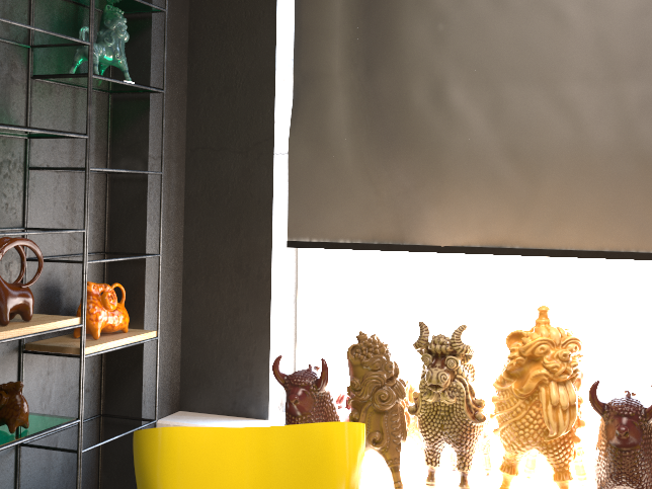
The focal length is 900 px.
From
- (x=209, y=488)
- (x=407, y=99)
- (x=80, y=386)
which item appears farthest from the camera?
(x=407, y=99)

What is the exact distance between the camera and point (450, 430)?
3.01 m

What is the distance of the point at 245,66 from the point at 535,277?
155 cm

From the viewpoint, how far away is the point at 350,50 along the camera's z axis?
12.3 ft

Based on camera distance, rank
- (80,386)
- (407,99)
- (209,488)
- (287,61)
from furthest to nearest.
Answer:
(287,61) > (407,99) > (80,386) > (209,488)

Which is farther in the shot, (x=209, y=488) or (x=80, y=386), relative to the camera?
(x=80, y=386)

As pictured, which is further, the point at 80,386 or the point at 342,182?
the point at 342,182

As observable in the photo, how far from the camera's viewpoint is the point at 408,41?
3599 mm

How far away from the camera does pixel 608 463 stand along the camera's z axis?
2.77 meters

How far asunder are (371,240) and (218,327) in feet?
2.65

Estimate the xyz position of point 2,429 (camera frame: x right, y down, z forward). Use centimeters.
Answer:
(-108, 61, 312)

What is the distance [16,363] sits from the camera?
11.0ft

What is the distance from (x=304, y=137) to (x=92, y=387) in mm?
1352

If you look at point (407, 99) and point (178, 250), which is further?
point (178, 250)

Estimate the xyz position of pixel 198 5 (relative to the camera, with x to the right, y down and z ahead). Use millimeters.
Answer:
(-572, -1074, 3978)

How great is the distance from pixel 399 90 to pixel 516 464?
5.03 feet

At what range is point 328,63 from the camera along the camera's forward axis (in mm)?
3762

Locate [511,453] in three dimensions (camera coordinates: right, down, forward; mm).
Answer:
(596, 664, 2913)

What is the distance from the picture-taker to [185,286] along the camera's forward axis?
405 centimetres

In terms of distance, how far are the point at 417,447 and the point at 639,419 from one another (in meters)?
1.03

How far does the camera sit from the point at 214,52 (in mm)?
3959

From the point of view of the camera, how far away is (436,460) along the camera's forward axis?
121 inches

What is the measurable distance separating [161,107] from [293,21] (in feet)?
2.35
